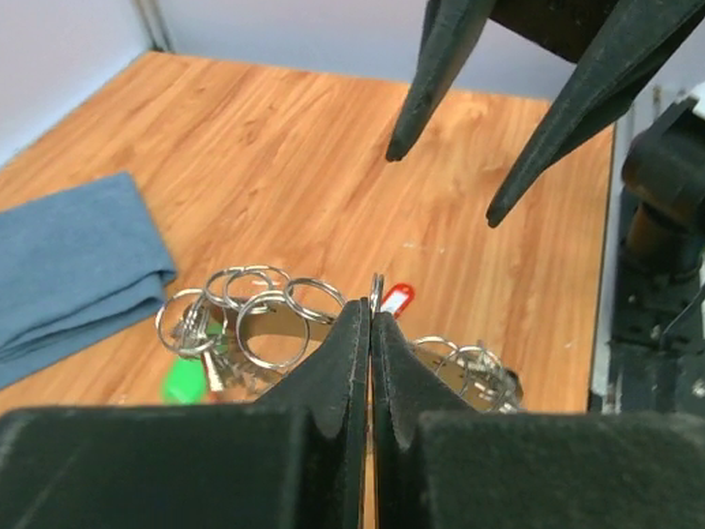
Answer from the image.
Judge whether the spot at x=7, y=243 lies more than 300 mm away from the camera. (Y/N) Y
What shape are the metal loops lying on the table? They are round rings.
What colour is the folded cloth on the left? Greyish blue
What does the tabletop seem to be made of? Wood or wood-look laminate
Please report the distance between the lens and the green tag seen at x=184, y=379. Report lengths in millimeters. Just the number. 440
